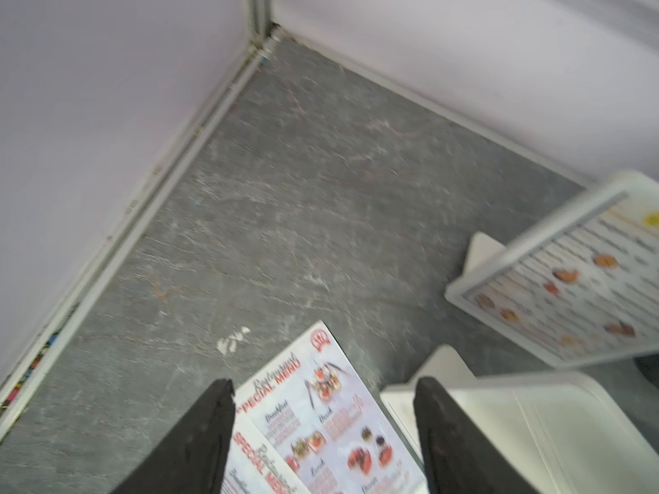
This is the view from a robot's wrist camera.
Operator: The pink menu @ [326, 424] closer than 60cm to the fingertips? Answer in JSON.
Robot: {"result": true}
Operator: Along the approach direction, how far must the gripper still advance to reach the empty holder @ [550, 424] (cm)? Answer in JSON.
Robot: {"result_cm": 5.0}
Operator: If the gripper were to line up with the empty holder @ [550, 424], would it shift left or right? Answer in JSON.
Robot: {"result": "right"}
